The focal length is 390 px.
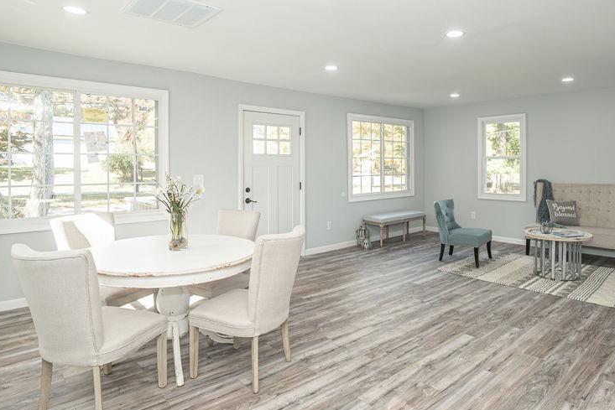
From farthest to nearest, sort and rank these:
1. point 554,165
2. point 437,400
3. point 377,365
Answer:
point 554,165 → point 377,365 → point 437,400

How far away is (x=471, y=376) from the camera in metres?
2.60

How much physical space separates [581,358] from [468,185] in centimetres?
482

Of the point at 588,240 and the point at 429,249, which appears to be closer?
the point at 588,240

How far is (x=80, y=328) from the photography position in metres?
2.16

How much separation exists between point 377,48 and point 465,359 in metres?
2.81

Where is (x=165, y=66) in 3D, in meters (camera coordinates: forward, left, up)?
(4.59, 1.63, 1.62)

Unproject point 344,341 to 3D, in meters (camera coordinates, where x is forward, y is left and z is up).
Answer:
(3.18, -0.31, -1.08)

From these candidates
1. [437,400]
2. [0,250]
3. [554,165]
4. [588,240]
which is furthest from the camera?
[554,165]

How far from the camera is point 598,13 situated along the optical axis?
2.68 meters

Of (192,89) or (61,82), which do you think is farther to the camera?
(192,89)

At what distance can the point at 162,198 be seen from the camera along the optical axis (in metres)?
4.71

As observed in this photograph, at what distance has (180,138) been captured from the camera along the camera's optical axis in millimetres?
4825

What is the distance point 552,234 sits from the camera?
459 cm

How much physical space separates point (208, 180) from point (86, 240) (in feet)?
5.67

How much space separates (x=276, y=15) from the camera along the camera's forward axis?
9.58ft

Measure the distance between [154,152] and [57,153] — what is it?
3.04ft

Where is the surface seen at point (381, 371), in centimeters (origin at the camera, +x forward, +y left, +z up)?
(271, -52, -113)

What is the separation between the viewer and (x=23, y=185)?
13.2 feet

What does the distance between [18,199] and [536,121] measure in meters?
7.14

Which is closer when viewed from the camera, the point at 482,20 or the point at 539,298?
the point at 482,20

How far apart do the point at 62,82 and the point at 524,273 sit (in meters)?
5.74

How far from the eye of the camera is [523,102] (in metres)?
6.34
